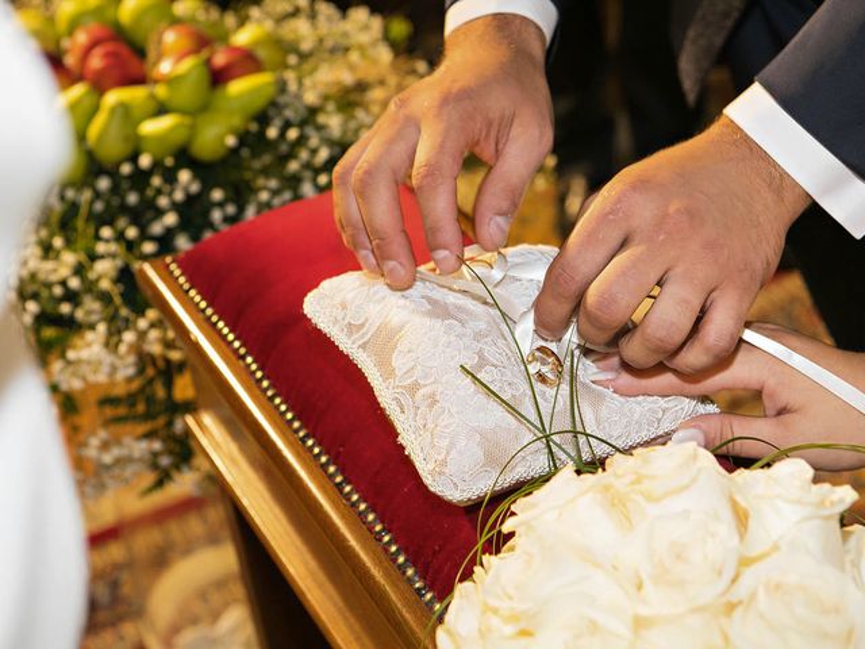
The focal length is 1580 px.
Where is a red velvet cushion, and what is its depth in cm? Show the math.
Position in the image: (325, 373)
Edges: (243, 223), (450, 588)
Span in the image = √((450 - 243)² + (588 - 223)²) = 420 px
Real span ≈ 27.5 cm
Depth = focal length × real span / span in the image = 1580 × 27.5 / 420 = 103.5 cm
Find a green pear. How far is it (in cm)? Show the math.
Position in the image: (245, 95)
Edges: (208, 107), (275, 84)
Span in the image = √((275 - 208)² + (107 - 84)²) = 71 px
Real span ≈ 6.7 cm
Depth = focal length × real span / span in the image = 1580 × 6.7 / 71 = 149.1 cm
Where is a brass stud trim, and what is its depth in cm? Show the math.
Position in the image: (308, 441)
Edges: (168, 257), (438, 609)
Span in the image = √((438 - 168)² + (609 - 257)²) = 444 px
Real span ≈ 27.0 cm
Depth = focal length × real span / span in the image = 1580 × 27.0 / 444 = 96.1 cm
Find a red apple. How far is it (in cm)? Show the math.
Position in the image: (112, 66)
Edges: (84, 66), (143, 66)
Span in the image = 143 - 84 = 59 px
Real span ≈ 5.7 cm
Depth = focal length × real span / span in the image = 1580 × 5.7 / 59 = 152.6 cm
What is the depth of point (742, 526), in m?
0.70
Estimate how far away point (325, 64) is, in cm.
165.6
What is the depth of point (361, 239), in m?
1.01
